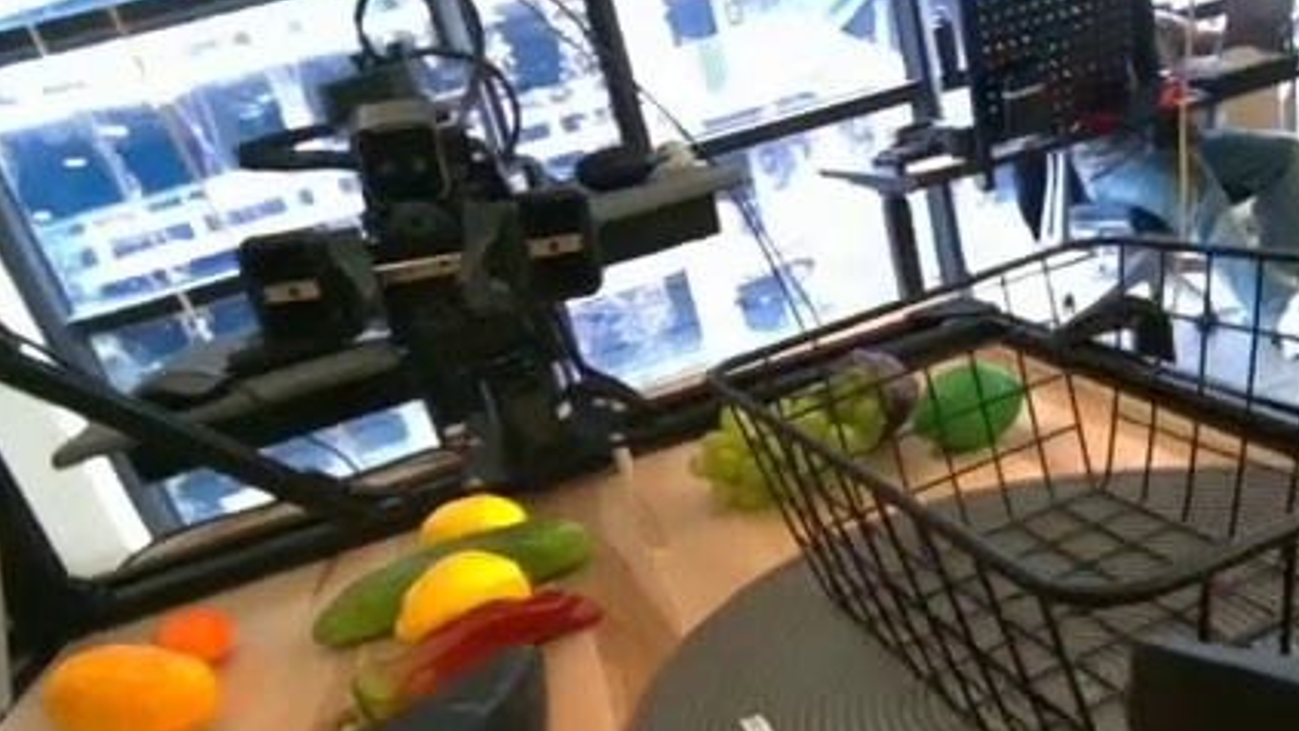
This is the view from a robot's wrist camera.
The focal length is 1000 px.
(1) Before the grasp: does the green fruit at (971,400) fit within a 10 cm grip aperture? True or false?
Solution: true
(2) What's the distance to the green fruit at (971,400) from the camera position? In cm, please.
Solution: 59.8 cm
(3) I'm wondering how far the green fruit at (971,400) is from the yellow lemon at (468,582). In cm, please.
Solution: 30.9 cm
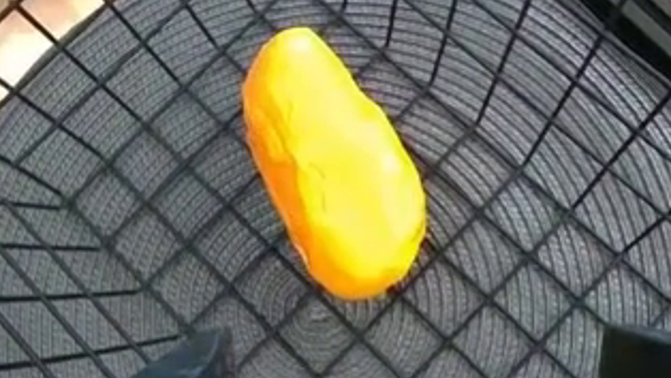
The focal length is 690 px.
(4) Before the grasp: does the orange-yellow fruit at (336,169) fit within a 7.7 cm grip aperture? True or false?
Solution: true
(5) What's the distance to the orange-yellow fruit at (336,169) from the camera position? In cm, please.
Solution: 26.1 cm
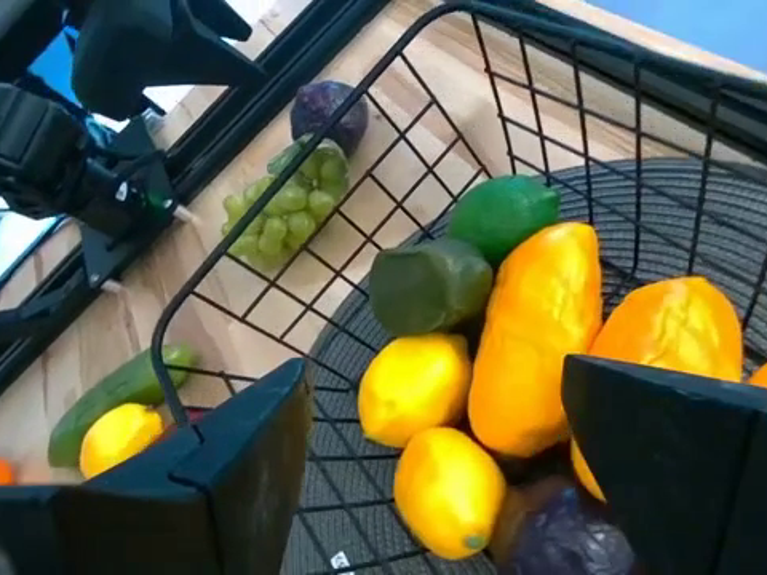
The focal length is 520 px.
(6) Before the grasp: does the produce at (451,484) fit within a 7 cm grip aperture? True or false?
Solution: true
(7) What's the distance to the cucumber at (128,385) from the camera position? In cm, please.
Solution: 39.1 cm
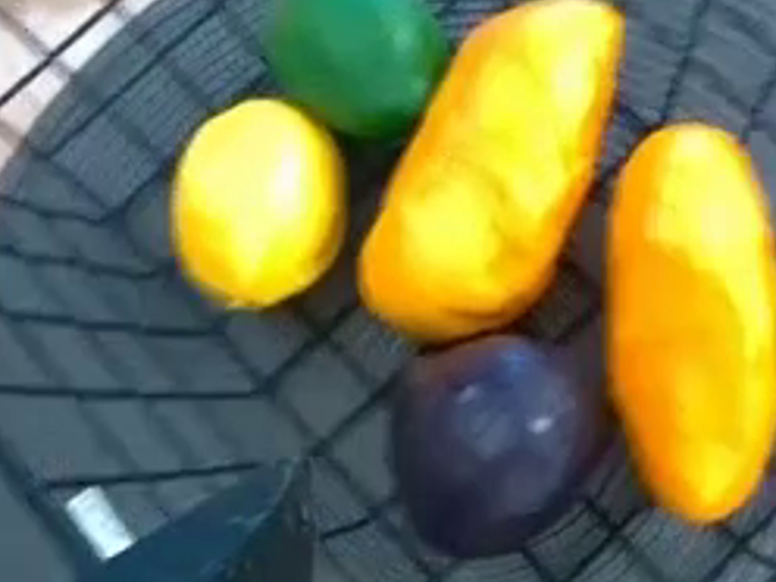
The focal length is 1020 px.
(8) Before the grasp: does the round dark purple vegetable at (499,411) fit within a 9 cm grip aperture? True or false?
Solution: true
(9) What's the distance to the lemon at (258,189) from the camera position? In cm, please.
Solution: 30.4 cm
